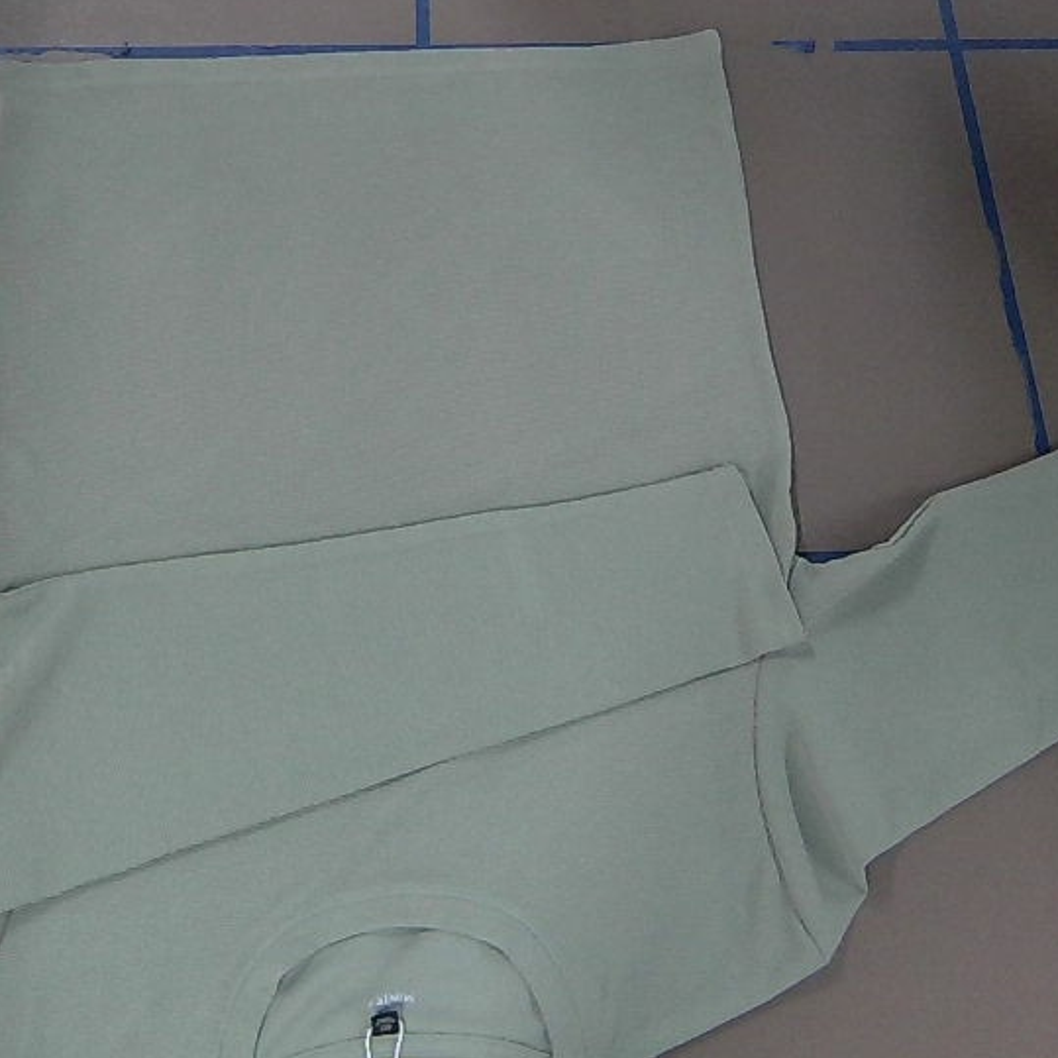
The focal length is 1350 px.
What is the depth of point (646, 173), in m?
0.959
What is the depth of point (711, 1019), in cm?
72.9
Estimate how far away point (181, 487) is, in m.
0.847
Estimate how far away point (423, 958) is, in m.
0.738
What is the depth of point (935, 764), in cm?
79.5
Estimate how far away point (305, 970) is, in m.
0.734
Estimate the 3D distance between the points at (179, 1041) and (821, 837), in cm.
36.7
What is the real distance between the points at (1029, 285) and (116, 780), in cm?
67.4
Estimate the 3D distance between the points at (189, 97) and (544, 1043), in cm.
66.1
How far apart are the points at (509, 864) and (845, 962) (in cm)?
19.3
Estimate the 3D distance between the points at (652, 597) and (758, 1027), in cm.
24.3
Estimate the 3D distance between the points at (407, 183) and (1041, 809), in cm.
56.8
